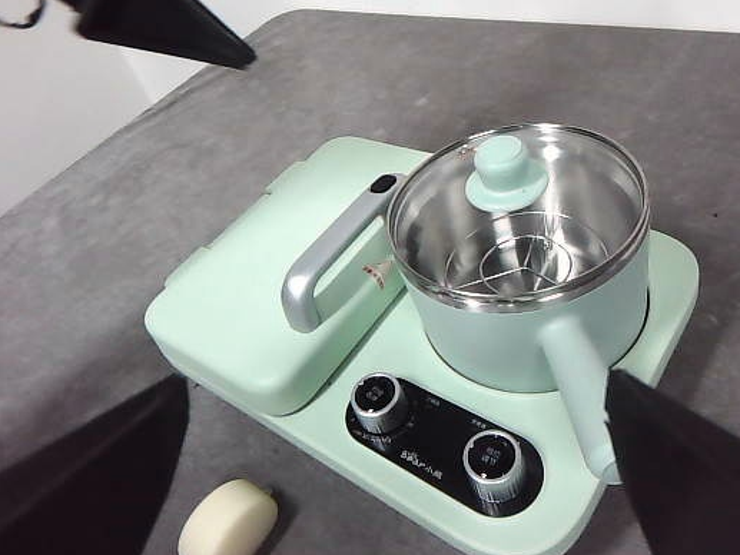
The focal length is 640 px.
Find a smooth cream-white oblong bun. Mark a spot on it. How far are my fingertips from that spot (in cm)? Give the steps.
Where the fingertips would meet: at (401, 393), depth ≈ 12.3 cm
Smooth cream-white oblong bun: at (231, 522), depth ≈ 40.9 cm
Forward = object depth - fingertip depth = 40.9 - 12.3 = 28.6 cm
Right of the fingertips ≈ -10.5 cm
Down from the fingertips ≈ 15.0 cm
Distance = √(forward² + right² + down²) = √(28.6² + (-10.5)² + 15.0²) = 34.0 cm
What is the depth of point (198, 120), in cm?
89.9
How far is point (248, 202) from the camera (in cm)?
72.5
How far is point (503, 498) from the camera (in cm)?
35.1
